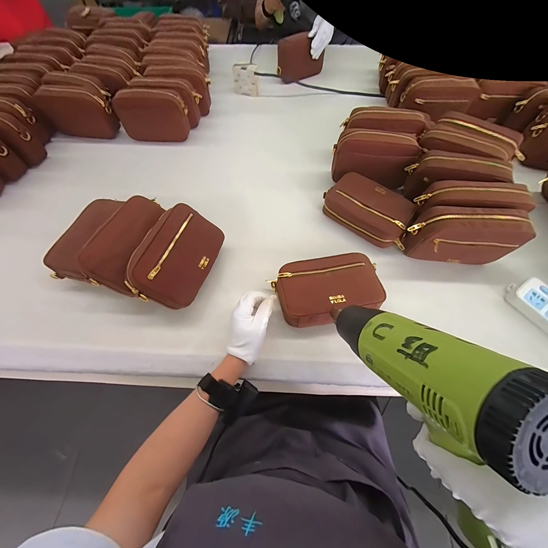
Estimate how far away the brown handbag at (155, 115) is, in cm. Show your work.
Endpoints: (114, 111), (187, 111)
Real size ~ 21.8 cm
Size in the image = 187 - 114 = 73 px
Focal length ~ 240 px
Distance from the camera = focal length * real size / size in the image = 240 * 21.8 / 73 = 71.7 cm
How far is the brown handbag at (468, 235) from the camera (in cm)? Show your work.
Endpoints: (405, 232), (532, 239)
Real size ~ 25.9 cm
Size in the image = sqrt((532 - 405)**2 + (239 - 232)**2) = 127 px
Distance from the camera = focal length * real size / size in the image = 240 * 25.9 / 127 = 48.9 cm
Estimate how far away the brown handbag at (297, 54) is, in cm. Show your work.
Endpoints: (299, 32), (299, 80)
Real size ~ 18.1 cm
Size in the image = 80 - 32 = 48 px
Distance from the camera = focal length * real size / size in the image = 240 * 18.1 / 48 = 90.5 cm
